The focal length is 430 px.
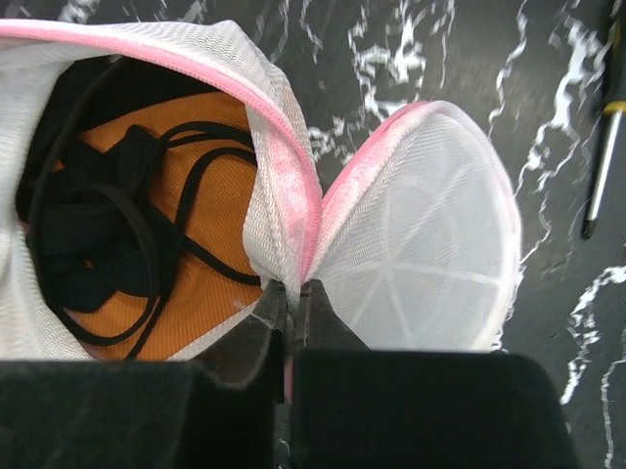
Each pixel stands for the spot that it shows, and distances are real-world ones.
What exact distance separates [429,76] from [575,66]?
85 mm

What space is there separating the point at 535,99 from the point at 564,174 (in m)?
0.048

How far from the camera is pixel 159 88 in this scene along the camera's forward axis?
0.172m

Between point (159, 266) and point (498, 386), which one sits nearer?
point (498, 386)

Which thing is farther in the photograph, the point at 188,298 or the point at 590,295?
the point at 590,295

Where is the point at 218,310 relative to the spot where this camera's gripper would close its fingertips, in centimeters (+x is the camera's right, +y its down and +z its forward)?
(-3.3, 1.2, 2.7)

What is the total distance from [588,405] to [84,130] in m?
0.296

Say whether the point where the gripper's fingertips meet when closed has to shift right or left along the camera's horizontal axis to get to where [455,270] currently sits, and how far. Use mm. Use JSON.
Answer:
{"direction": "right", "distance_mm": 67}

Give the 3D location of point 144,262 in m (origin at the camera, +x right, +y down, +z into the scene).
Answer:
(-0.069, 0.011, 0.174)

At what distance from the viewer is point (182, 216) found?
0.176 metres

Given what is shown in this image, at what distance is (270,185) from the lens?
0.431ft

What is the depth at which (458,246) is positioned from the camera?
0.183 meters

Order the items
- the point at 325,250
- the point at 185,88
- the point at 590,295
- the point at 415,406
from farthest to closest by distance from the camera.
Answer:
the point at 590,295 > the point at 185,88 > the point at 325,250 > the point at 415,406

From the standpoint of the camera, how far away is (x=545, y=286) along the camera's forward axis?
9.60 inches

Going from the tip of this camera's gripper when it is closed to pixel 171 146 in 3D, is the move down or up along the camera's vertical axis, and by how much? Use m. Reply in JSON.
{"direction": "up", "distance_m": 0.056}

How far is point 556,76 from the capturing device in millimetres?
249

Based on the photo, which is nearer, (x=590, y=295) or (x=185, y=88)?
(x=185, y=88)

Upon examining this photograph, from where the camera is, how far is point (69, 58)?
0.489 feet

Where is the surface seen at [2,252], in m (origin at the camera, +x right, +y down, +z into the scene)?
(-0.125, 0.007, 0.170)

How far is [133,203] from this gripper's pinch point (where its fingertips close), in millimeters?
74

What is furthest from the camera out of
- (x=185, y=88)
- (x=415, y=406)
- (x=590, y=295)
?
(x=590, y=295)

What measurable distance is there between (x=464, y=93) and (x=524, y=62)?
0.040 m

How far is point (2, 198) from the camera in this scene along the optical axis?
0.545ft

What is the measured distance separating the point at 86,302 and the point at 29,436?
0.171 metres

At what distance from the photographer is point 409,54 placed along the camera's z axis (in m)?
0.261

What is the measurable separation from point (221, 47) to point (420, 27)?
0.565 feet

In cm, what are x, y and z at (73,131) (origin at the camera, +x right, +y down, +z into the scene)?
(-9.8, -4.2, 17.4)
